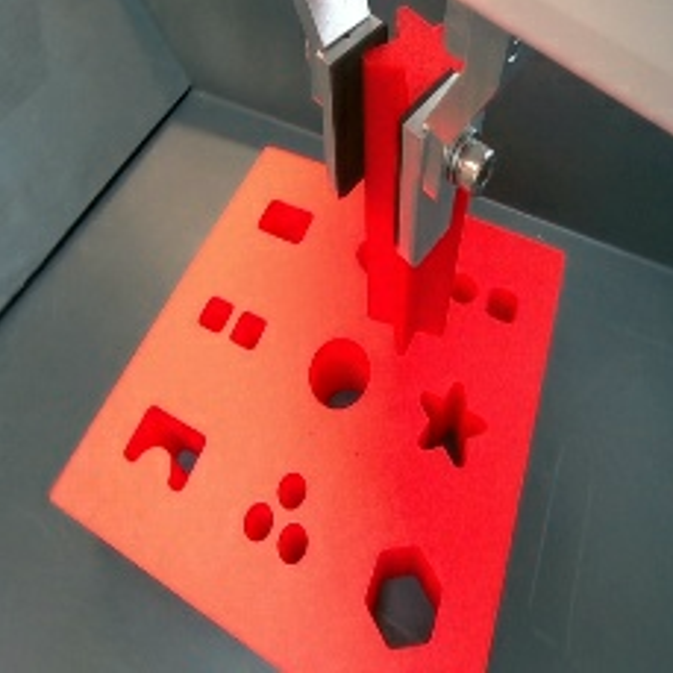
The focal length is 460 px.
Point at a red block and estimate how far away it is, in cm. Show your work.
Pixel: (274, 468)
Edge pixels: (133, 356), (517, 494)
Size in pixels = √((517 - 133)² + (494 - 356)²) = 408 px
Physical size ≈ 23.0 cm
Depth = focal length · physical size / size in pixels = 460 · 23.0 / 408 = 25.9 cm
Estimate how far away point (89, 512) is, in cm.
24.0
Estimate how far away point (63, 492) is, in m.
0.246
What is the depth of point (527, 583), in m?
0.258
